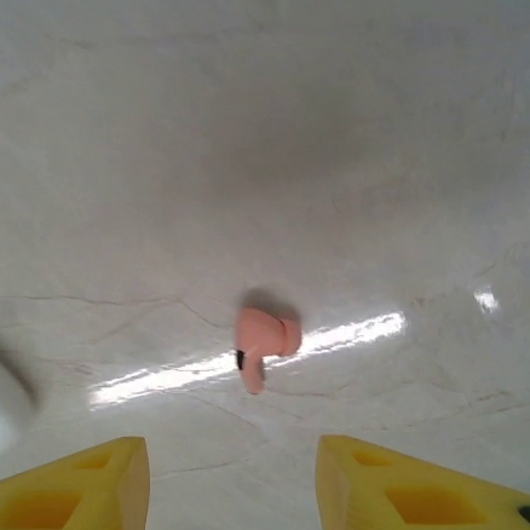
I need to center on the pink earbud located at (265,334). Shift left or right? right
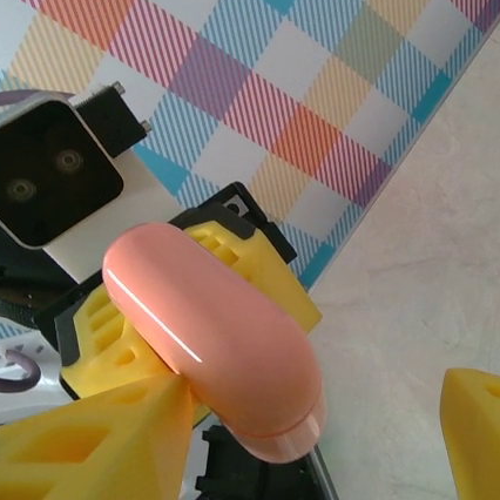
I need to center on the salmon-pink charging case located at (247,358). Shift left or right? left
